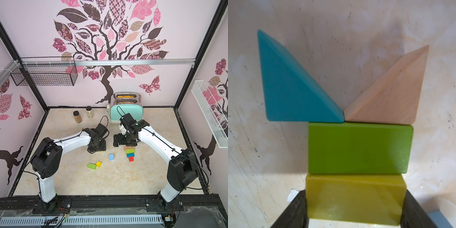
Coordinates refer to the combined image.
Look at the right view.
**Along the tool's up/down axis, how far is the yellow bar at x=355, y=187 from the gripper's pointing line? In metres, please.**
0.021 meters up

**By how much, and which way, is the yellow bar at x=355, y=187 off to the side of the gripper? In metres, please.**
0.002 meters right

